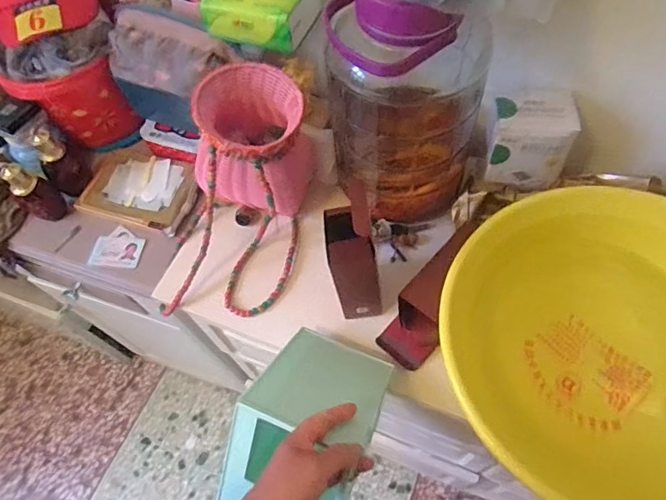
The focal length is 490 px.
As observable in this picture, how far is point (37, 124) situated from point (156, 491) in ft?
3.270

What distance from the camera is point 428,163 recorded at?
2.130ft

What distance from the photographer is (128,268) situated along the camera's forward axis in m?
0.795

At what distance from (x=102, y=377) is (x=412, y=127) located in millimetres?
1282

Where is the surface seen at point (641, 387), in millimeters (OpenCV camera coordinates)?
(379, 169, 597)

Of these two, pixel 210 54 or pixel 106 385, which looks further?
pixel 106 385

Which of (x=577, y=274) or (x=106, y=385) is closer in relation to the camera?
(x=577, y=274)

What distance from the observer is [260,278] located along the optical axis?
71.9 centimetres

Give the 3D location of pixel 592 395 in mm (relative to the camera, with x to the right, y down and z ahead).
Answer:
(317, 178, 592)

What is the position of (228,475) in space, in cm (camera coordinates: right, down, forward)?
(-11.2, 24.2, 52.1)

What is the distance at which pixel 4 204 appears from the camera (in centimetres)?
83.1

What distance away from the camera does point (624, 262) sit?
0.617 meters

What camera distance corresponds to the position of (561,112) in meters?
0.621

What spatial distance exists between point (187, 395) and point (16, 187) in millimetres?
847

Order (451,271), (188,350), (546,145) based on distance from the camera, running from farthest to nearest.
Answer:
(188,350) > (546,145) > (451,271)

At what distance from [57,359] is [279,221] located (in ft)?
3.674

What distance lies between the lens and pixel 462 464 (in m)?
1.003

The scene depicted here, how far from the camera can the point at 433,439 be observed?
102.9 cm

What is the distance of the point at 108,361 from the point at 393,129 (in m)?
1.254

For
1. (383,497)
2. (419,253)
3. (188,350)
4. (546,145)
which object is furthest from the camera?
(188,350)

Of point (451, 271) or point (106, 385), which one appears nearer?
point (451, 271)

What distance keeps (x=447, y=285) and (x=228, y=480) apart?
12.58 inches

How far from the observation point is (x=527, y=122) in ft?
2.048
